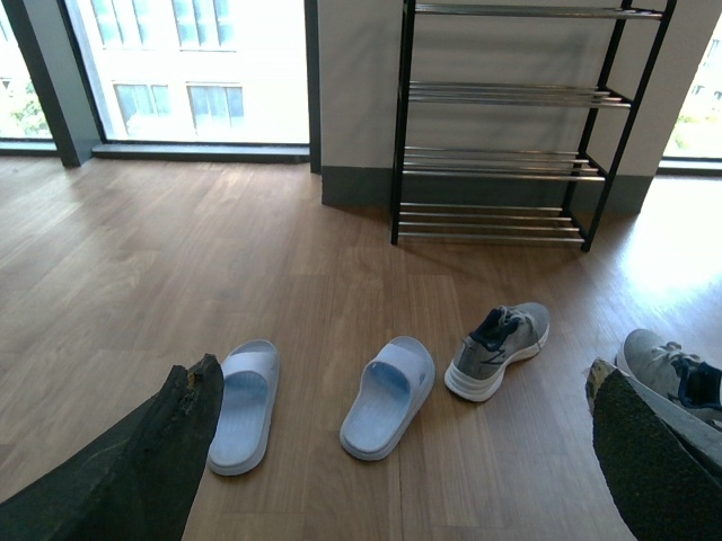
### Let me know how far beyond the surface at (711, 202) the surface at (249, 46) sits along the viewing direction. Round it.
34cm

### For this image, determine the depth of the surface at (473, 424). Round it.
70cm

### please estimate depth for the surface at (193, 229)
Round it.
121cm

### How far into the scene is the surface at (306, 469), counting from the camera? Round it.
63cm

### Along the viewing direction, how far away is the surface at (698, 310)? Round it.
92cm

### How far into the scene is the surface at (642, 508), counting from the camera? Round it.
8cm

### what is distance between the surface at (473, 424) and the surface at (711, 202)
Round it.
123cm

